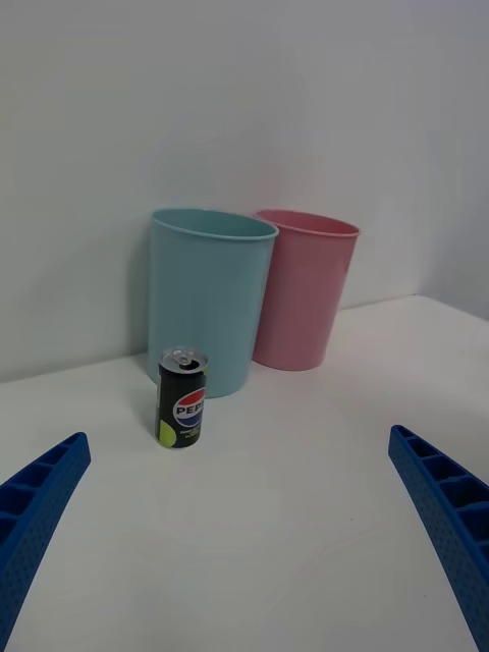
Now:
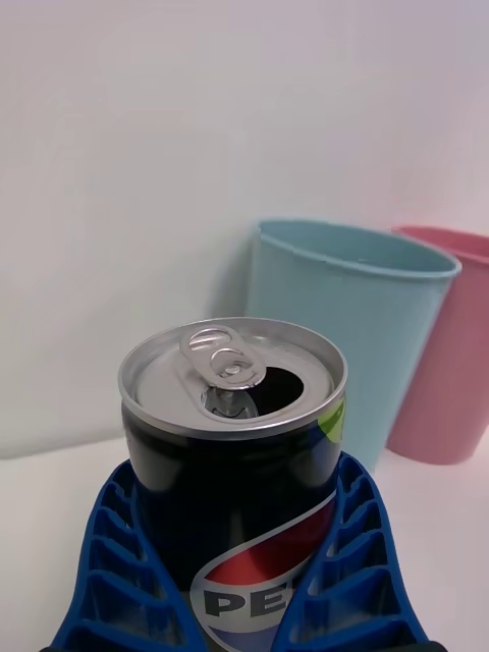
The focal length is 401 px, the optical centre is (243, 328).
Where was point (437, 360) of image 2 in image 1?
[285, 297]
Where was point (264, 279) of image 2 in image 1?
[159, 247]
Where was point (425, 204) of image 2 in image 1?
[278, 192]
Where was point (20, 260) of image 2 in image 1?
out of view
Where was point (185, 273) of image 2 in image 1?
[108, 248]
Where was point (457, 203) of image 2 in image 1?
[303, 191]
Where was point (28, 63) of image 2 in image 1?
out of view
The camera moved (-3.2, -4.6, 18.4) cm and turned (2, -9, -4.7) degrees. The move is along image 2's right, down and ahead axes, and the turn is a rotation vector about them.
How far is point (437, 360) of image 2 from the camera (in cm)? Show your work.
In image 1: (285, 297)
Lens distortion: small
Without the rotation = (285, 297) rotated by (-2, 9, 4.7) degrees = (352, 317)
Shift in x = 352 - 437 = -85 px
Pixels from centre = 352 - 243 = 109 px
Depth = (focal length * move right - pixels from centre * move ahead) / shift = (401 * (-3.2) - 109 * 18.4) / (-85) = (-1283.2 - 2005.6) / (-85) = -3288.8 / (-85) = 38.7 cm
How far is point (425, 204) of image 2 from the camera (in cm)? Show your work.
In image 1: (278, 192)
Lens distortion: small
Without the rotation = (278, 192) rotated by (-2, 9, 4.7) degrees = (353, 210)
Shift in x = 353 - 425 = -72 px
Pixels from centre = 353 - 243 = 110 px
Depth = (focal length * move right - pixels from centre * move ahead) / shift = (401 * (-3.2) - 110 * 18.4) / (-72) = (-1283.2 - 2024) / (-72) = -3307.2 / (-72) = 45.9 cm
